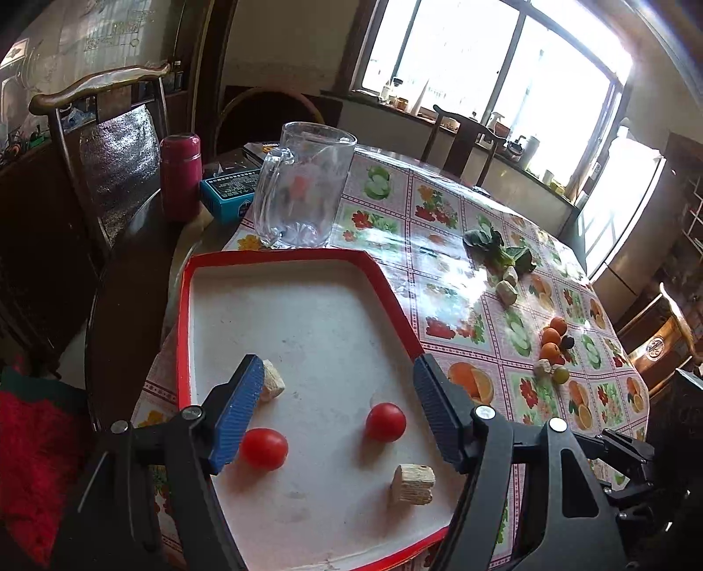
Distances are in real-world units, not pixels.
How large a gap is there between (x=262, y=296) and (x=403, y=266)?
200 millimetres

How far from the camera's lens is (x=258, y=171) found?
40.0 centimetres

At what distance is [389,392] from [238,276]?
191 millimetres

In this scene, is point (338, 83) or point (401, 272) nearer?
point (401, 272)

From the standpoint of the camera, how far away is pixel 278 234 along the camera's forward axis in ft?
0.972

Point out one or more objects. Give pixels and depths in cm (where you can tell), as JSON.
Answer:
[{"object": "blue box", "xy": [228, 193], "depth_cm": 33.6}, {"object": "red-rimmed white tray", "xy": [281, 259], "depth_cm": 29.1}, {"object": "red bottle", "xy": [180, 175], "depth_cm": 32.1}, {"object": "glass pitcher", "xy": [303, 189]}]

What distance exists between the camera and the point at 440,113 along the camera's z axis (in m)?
1.196

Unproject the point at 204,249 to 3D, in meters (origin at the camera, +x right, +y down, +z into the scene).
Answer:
(-0.171, -0.050, 0.317)

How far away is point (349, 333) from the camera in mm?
268

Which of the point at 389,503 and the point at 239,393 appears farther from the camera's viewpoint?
the point at 389,503

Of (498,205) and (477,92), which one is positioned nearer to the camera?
(498,205)

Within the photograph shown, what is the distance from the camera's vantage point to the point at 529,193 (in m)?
1.411

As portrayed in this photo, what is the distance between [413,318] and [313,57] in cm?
167.9

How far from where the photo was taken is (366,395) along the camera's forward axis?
0.739 ft

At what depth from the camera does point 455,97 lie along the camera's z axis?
1248 mm

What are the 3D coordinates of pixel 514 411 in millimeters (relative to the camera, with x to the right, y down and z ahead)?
(207, 144, 242)

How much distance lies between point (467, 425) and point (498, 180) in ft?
6.009

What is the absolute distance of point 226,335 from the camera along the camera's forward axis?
0.231 meters
